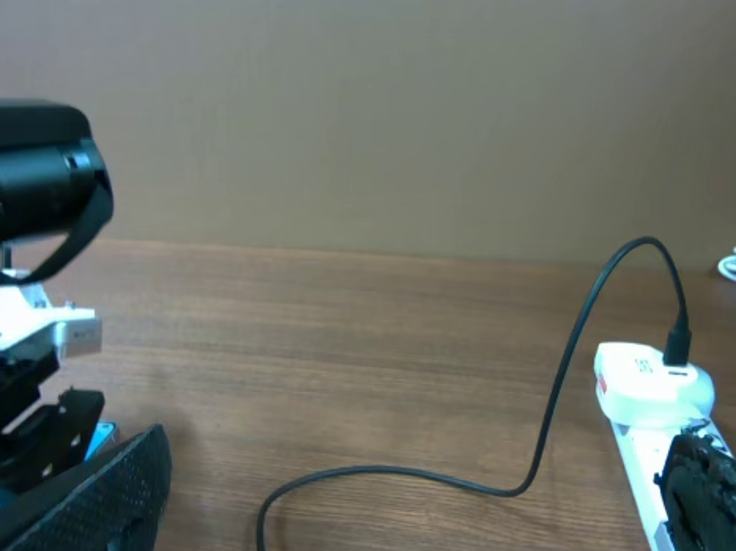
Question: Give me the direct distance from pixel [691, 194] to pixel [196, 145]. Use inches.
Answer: 23 inches

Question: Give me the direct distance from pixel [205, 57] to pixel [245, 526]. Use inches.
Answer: 19 inches

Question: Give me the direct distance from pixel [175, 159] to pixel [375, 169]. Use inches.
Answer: 10 inches

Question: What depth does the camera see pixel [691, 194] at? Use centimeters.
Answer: 55 centimeters

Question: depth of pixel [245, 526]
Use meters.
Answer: 0.30 meters

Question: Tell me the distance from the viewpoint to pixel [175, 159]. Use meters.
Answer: 0.65 meters

